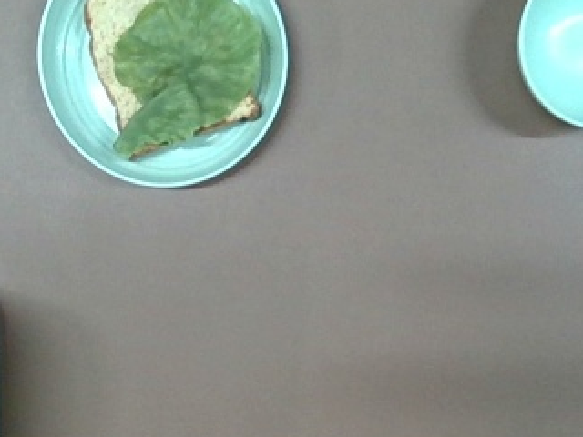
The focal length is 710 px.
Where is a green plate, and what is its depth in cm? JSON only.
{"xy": [77, 101], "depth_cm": 57.5}
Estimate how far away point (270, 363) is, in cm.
62.6
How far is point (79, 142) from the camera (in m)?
0.572
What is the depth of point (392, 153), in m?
0.588
